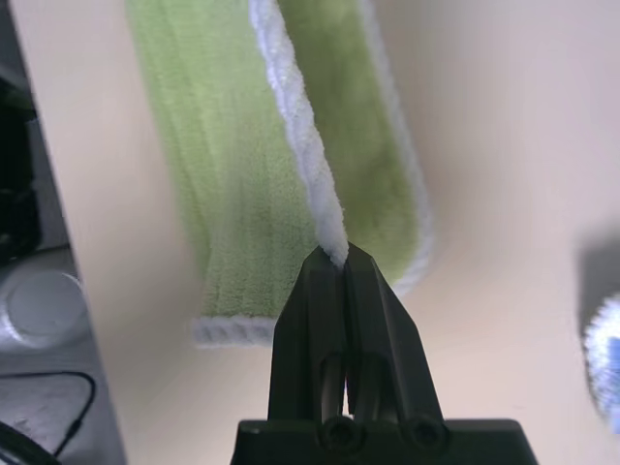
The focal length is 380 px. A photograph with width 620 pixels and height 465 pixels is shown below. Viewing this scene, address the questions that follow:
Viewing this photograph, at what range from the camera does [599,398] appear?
0.177 m

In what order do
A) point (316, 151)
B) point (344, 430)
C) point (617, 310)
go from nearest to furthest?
point (344, 430) < point (316, 151) < point (617, 310)

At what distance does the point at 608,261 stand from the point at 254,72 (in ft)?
0.625

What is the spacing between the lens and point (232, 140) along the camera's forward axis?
0.610 ft

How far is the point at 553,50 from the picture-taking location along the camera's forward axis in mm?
174

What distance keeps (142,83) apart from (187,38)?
0.032m

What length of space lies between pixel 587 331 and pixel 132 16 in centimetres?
27.0

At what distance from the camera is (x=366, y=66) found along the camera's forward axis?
0.599ft

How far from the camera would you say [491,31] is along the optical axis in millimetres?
177

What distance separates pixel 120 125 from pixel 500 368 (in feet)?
0.750

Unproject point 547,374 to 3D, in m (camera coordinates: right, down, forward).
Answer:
(0.119, 0.070, 0.185)

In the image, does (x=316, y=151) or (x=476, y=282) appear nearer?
(x=316, y=151)

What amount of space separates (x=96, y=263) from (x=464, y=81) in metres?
0.209

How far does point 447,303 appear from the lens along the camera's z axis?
188 mm

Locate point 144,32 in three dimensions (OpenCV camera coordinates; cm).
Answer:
(-8.0, -10.0, 19.0)

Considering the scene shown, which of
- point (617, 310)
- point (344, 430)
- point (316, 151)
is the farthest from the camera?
point (617, 310)

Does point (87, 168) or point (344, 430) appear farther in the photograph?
point (87, 168)

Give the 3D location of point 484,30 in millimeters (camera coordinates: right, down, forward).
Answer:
(85, -95, 178)

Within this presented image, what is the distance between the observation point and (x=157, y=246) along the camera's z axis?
0.654ft

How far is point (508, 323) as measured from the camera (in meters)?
0.185

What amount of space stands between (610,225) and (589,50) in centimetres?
8.1

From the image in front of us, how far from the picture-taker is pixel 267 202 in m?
0.160
